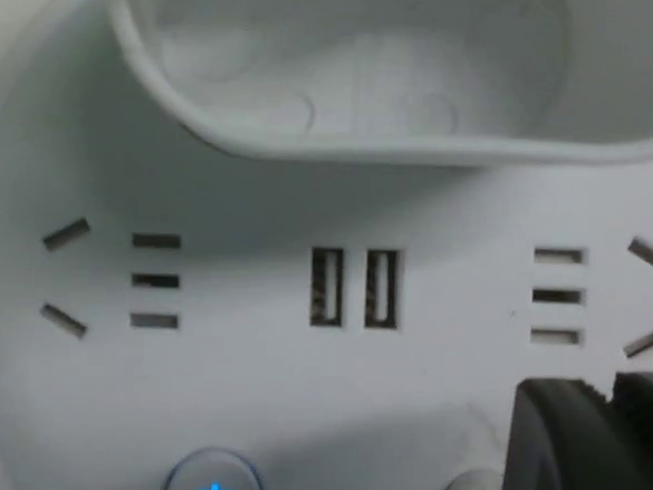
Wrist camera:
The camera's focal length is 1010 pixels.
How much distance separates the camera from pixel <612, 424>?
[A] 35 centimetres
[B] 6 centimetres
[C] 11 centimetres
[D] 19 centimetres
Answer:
C
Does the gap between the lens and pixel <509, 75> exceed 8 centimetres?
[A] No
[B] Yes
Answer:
B
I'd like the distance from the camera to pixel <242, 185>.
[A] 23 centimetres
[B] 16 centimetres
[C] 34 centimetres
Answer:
B
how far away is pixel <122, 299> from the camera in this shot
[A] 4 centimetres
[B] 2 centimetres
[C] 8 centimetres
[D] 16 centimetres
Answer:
D
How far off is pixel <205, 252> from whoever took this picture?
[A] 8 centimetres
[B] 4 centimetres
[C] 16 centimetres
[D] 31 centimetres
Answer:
C
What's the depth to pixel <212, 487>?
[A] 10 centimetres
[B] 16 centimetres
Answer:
B
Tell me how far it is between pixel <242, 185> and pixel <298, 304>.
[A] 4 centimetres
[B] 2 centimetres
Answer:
B
